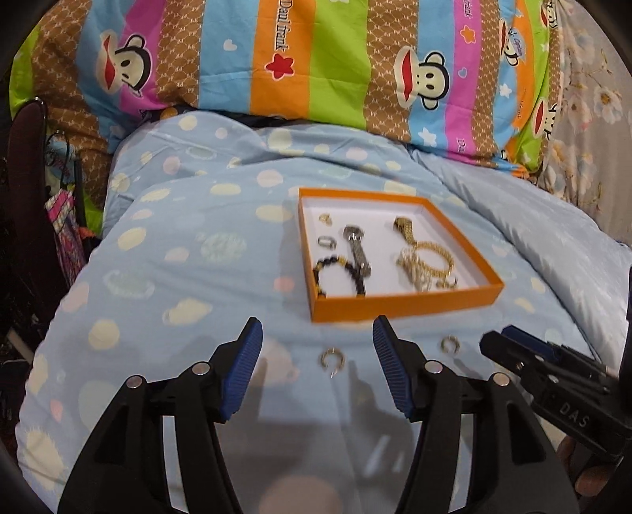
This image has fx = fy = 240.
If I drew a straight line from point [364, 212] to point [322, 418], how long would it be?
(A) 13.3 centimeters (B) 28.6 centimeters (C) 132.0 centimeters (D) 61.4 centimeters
B
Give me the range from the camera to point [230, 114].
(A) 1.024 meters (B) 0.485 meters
B
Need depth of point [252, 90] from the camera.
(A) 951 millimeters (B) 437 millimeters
B
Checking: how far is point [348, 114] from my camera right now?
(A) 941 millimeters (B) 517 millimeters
B
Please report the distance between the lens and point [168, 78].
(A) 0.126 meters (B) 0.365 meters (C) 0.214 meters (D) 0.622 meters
B
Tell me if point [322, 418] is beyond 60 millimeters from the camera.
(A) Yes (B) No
A
